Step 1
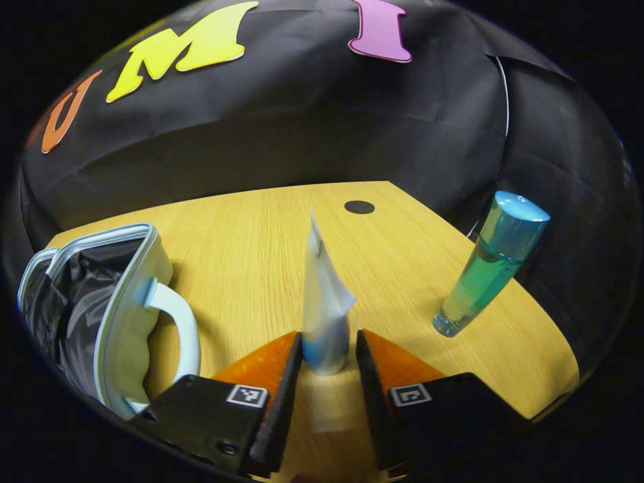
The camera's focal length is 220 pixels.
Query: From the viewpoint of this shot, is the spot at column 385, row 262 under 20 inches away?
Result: Yes
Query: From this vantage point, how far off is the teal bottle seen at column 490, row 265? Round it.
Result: 4 inches
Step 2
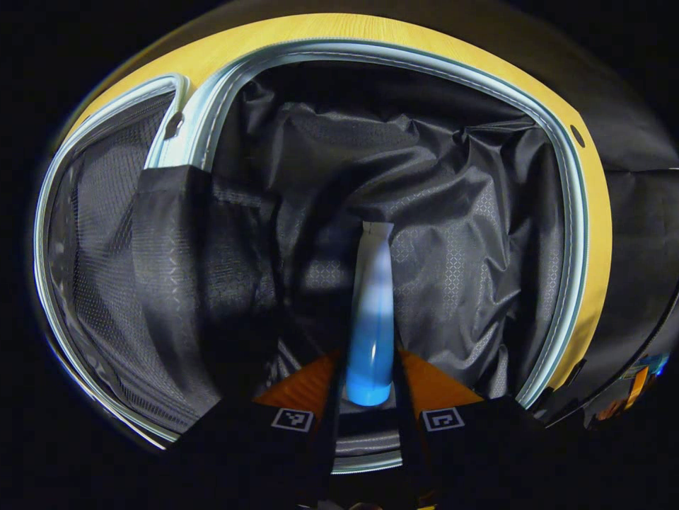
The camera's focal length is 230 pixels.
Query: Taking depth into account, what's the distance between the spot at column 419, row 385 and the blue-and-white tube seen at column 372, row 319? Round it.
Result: 2 inches
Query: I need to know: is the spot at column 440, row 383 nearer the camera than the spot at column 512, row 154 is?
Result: Yes
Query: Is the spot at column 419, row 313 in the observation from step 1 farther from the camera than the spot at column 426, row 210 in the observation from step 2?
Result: Yes
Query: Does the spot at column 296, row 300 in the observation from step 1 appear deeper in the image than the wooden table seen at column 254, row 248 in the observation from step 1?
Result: No
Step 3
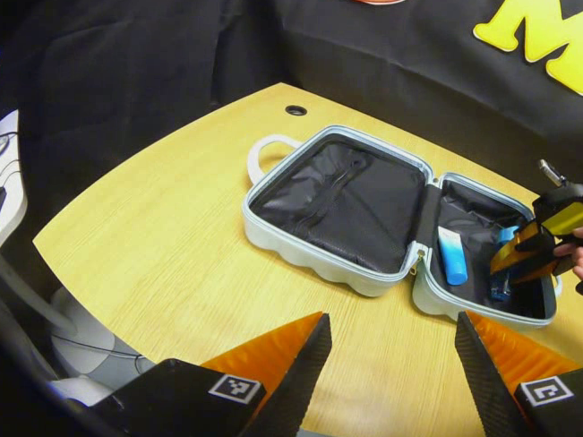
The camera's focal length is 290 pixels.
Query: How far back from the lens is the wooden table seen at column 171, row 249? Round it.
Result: 13 inches
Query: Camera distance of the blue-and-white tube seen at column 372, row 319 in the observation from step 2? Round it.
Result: 4 inches
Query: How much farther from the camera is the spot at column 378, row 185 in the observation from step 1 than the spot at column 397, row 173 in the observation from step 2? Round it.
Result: 12 inches
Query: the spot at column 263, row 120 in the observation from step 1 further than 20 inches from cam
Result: No
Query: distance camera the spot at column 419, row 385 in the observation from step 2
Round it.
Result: 3 inches
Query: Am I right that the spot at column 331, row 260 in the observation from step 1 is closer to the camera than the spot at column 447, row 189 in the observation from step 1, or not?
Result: Yes
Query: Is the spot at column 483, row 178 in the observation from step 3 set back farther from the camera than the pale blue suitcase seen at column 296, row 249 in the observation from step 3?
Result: Yes
